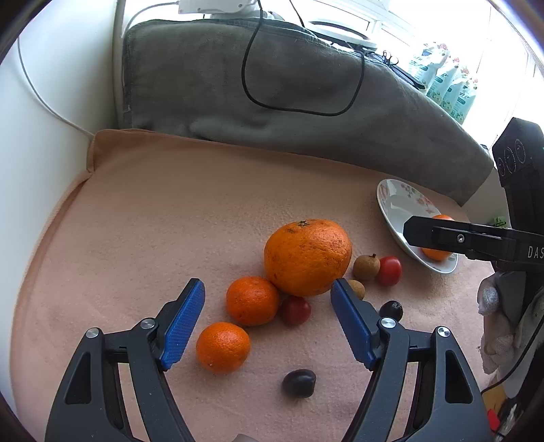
How far is the spot at x=197, y=145 from where the picture was taken? No need to be exact. 0.28 metres
For this image, determine the depth of the spot at x=355, y=222. No need to be exact. 0.25 metres
Please report the distance between the lens and the spot at x=299, y=327. No need to be exact. 0.16 metres
What's the camera's distance to the spot at x=175, y=85? No need to be exact. 0.22 metres
Given 0.3 metres, is the spot at x=362, y=252 nearer the camera than that? Write 1 for yes and 0 for no. 1
Let me know the depth of the spot at x=264, y=323. No need to be exact. 0.15 metres
